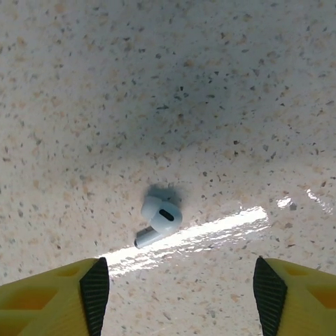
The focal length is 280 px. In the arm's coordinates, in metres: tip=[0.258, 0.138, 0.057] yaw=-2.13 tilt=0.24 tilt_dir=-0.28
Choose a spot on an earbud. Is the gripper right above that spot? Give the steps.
Earbud: at (159, 218)
Going straight down, the gripper lands at: (186, 216)
Offset right in the picture: about -0.014 m
Offset up in the picture: about 0.001 m
Picture right, in the arm's axes = (cos(yaw), sin(yaw)) = (cos(-2.13), sin(-2.13)) = (-0.531, -0.848)
Picture up, in the arm's axes = (-sin(yaw), cos(yaw)) = (0.848, -0.531)
Move = offset right * picture right + offset up * picture up = -0.014 * (-0.531, -0.848) + 0.001 * (0.848, -0.531) = (0.008, 0.011) m
New position = tip + move = (0.258, 0.138) + (0.008, 0.011) = (0.266, 0.149) m
Distance to move = sqrt(0.008^2 + 0.011^2) = 0.014 m
Lined up (within 0.02 m)? 0.014 < 0.02, so yes
